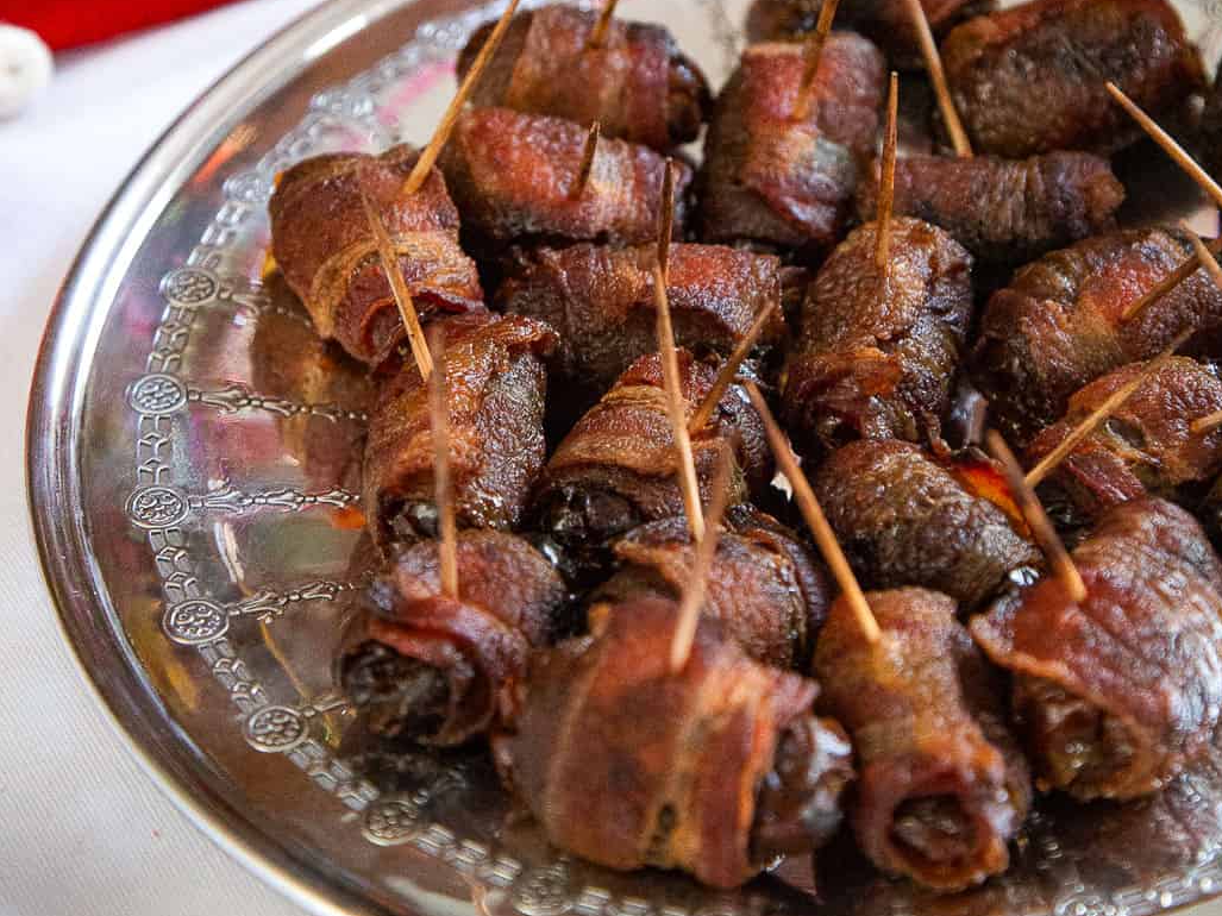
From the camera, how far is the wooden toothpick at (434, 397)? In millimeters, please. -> 422
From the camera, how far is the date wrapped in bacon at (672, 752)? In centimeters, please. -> 41.2
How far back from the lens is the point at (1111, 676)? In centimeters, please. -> 41.9
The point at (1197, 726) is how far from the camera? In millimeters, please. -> 421
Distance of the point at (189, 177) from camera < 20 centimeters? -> No.
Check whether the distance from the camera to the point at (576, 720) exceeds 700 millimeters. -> No.
